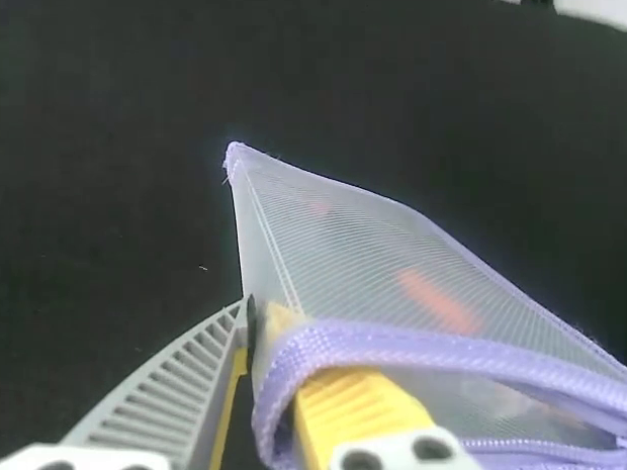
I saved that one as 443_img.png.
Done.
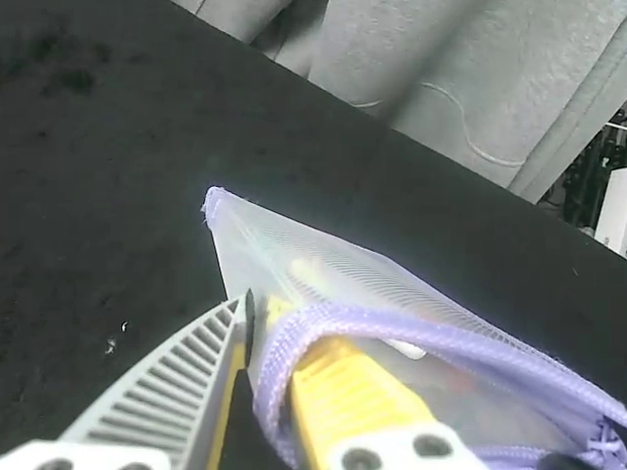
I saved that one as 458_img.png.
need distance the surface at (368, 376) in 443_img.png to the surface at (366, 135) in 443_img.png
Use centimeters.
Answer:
23.9
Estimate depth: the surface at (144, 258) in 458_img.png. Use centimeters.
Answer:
32.0
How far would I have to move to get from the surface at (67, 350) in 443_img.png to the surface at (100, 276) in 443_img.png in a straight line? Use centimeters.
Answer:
4.6
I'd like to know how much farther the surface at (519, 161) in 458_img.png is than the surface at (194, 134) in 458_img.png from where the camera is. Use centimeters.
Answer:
19.4
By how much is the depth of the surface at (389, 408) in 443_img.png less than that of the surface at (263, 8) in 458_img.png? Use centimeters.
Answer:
44.9
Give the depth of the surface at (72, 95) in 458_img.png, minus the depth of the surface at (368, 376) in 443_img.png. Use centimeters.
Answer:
25.3
